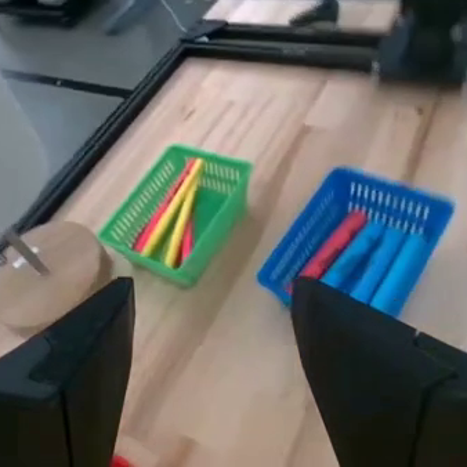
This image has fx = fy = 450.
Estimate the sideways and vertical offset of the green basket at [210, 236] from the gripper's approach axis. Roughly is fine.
Right by 2 cm, then down by 12 cm.
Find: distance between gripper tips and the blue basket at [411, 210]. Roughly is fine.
38 cm.
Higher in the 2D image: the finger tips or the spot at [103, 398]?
The finger tips.
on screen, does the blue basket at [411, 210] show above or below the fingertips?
Above.
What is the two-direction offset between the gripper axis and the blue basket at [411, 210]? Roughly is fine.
Right by 21 cm, then down by 8 cm.
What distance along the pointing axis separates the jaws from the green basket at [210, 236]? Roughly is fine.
33 cm.
